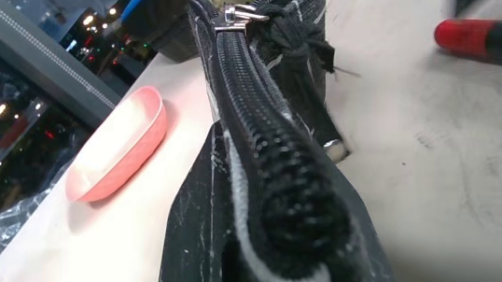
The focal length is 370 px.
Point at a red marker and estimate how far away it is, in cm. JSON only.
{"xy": [482, 38], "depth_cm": 17.3}
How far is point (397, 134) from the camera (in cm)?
18.4
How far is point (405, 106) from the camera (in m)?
0.19
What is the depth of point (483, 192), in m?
0.14
